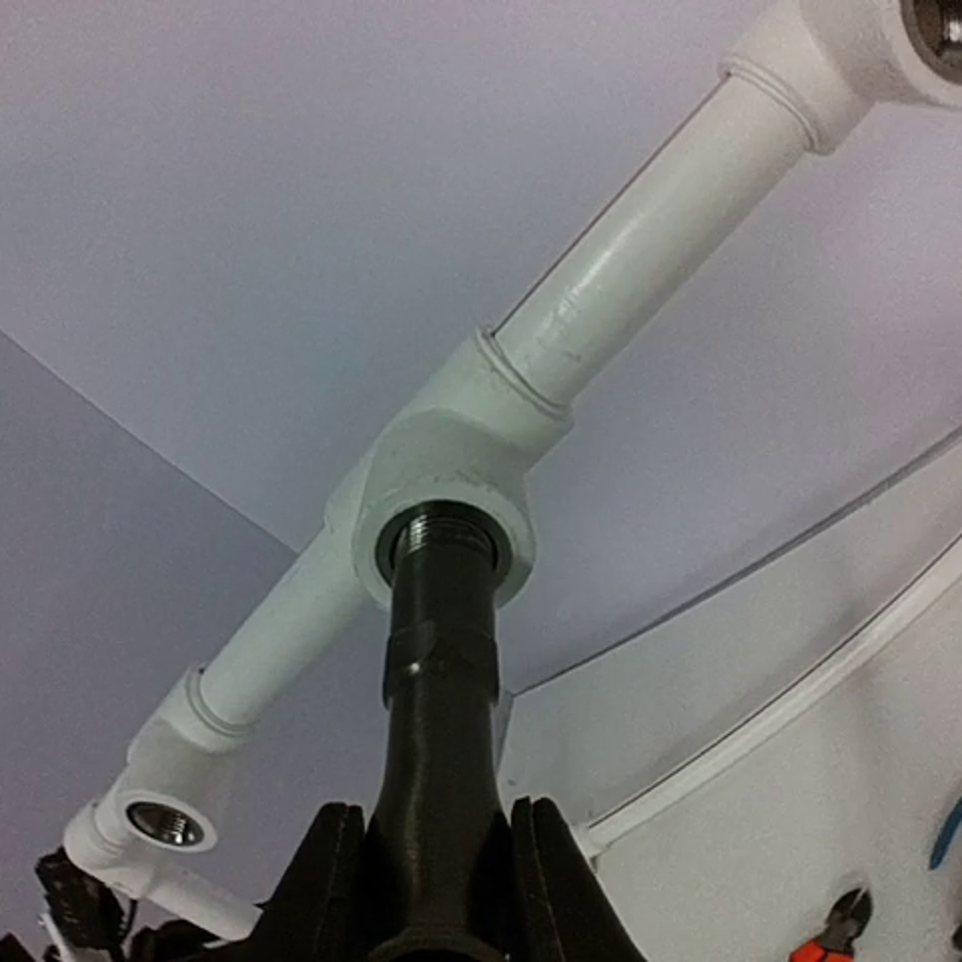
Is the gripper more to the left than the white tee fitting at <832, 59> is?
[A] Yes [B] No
A
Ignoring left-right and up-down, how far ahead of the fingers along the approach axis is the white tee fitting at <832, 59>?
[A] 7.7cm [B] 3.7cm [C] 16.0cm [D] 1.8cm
A
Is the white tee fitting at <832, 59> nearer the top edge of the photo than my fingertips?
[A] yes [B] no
A
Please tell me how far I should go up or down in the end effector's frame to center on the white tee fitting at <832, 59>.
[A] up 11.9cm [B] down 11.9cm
A
